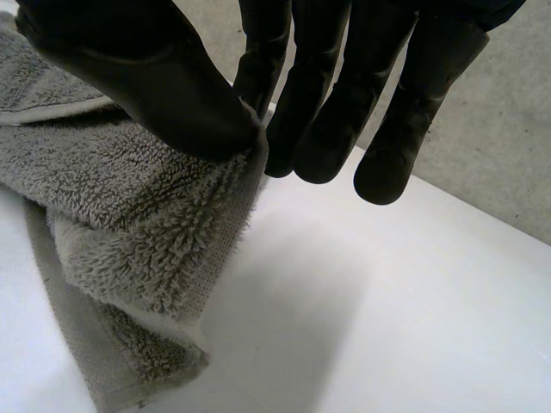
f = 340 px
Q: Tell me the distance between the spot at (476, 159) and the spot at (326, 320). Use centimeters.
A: Looks like 44.3 cm.
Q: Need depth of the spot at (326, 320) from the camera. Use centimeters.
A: Maybe 26.2 cm.
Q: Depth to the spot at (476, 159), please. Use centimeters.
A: Looks like 55.2 cm.
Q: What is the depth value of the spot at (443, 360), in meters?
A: Estimated at 0.273 m.
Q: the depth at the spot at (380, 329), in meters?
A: About 0.275 m from the camera.
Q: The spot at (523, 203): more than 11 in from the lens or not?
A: Yes
